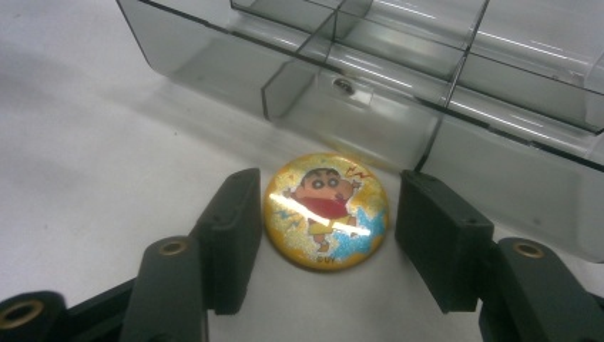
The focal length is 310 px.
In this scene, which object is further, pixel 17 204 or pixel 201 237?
pixel 17 204

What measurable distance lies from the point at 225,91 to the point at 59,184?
0.07 meters

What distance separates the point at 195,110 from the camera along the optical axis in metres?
0.14

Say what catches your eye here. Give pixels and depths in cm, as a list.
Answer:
- round yellow badge [325,210]: 10.5 cm

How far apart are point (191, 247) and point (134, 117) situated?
97mm

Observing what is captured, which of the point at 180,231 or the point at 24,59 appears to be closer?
the point at 180,231

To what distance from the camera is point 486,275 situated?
62 mm

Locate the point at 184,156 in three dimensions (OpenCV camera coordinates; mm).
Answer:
(-47, -6, 124)

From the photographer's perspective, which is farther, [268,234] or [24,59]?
[24,59]

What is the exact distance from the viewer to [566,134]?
0.13m

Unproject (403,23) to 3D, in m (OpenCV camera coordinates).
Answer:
(0.059, -0.085, 0.179)

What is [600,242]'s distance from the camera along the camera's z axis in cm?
8.9

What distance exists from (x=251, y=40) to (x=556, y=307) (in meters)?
0.09

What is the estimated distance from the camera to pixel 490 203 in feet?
0.32

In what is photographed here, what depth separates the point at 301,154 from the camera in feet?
0.42

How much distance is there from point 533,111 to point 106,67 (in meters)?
0.20

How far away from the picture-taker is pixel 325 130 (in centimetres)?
11.0

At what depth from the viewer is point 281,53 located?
90 mm
